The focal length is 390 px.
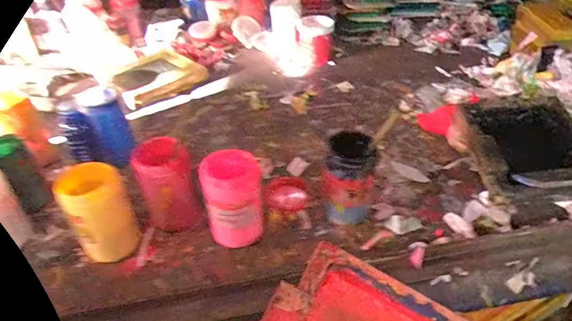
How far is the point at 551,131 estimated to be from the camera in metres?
0.864

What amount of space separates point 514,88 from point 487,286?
20.51 inches

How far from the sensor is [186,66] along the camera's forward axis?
4.056ft

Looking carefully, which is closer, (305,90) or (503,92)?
(503,92)

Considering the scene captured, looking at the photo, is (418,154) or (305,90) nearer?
(418,154)

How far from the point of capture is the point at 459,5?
4.850 ft

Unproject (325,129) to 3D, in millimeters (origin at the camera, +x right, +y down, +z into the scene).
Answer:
(103, -82, 1031)

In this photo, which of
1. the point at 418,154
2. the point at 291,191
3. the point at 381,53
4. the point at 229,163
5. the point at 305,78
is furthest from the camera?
the point at 381,53

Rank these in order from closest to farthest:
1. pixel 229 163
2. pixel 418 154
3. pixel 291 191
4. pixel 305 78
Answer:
pixel 229 163
pixel 291 191
pixel 418 154
pixel 305 78

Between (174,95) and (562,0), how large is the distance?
1464mm

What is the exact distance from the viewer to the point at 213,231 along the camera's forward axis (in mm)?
697

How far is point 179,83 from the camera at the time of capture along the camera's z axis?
3.819 feet

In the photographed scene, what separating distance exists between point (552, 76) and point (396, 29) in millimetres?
538

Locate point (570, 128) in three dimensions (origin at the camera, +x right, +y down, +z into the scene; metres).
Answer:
(0.631, -0.072, 0.872)

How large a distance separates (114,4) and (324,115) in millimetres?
802

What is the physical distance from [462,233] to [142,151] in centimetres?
61.5

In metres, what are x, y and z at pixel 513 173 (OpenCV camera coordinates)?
(0.461, 0.027, 0.796)

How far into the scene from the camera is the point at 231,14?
4.552 feet

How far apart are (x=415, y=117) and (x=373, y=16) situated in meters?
0.540

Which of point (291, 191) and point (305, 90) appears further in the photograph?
point (305, 90)

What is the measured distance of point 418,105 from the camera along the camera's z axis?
3.529 feet

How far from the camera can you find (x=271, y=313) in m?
0.429

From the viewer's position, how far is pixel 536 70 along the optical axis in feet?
3.463
